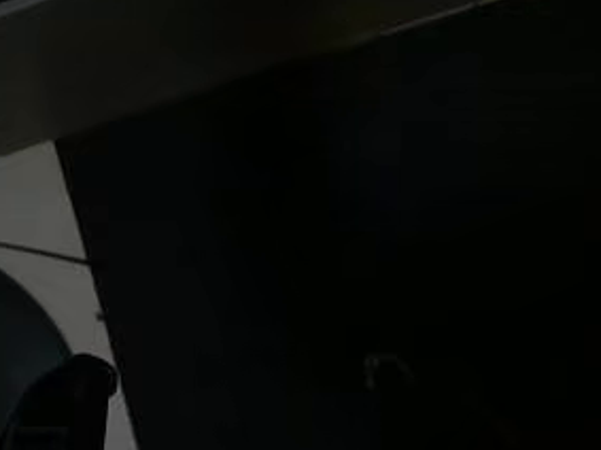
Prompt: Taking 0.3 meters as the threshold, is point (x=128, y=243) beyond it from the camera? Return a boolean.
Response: True

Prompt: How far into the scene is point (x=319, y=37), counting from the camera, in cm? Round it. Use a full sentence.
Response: Point (x=319, y=37) appears at a camera distance of 62 centimeters.

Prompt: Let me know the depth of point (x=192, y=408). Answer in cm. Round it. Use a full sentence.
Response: Relative to the camera, point (x=192, y=408) sits at a depth of 68 centimeters.

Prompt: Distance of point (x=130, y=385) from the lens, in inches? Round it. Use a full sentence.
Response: Relative to the camera, point (x=130, y=385) sits at a depth of 26 inches.

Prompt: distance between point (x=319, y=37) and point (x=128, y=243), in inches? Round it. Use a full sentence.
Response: Point (x=319, y=37) and point (x=128, y=243) are 9 inches apart.

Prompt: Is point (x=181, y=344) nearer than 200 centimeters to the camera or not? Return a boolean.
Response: True

